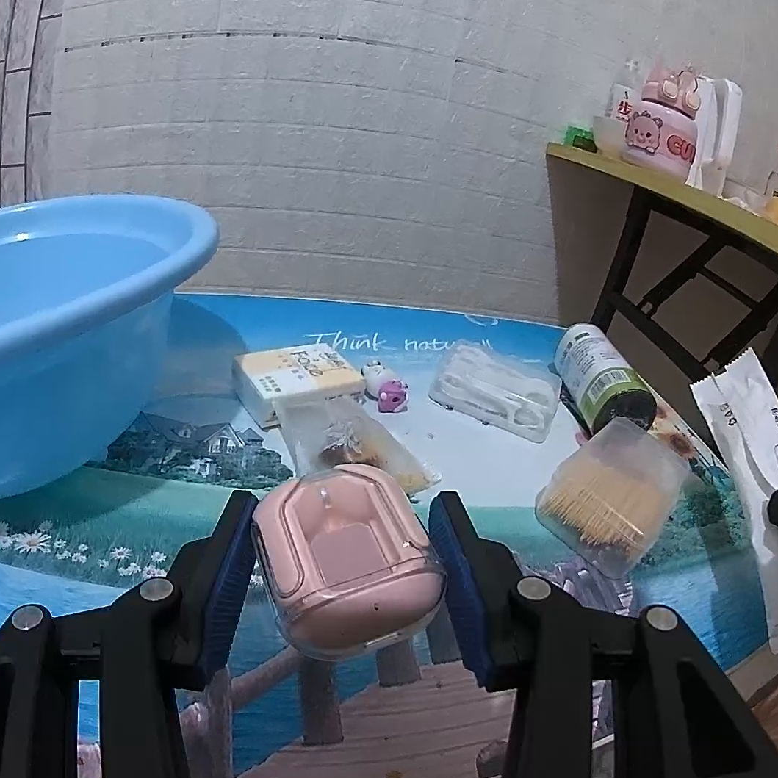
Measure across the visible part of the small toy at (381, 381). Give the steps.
Physical span ≈ 3.6 cm
Edge pixels: (368, 361), (401, 411)
Span in pixels = √((401 - 368)² + (411 - 361)²) = 60 px
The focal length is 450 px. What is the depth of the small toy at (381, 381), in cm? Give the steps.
Distance from the camera = focal length × physical span / span in pixels = 450 × 3.6 / 60 = 27.0 cm
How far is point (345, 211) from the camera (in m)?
0.746
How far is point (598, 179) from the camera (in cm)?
71.7
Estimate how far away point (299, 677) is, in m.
0.127
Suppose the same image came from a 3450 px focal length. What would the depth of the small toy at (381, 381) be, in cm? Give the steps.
Distance from the camera = focal length × physical span / span in pixels = 3450 × 3.6 / 60 = 207.0 cm
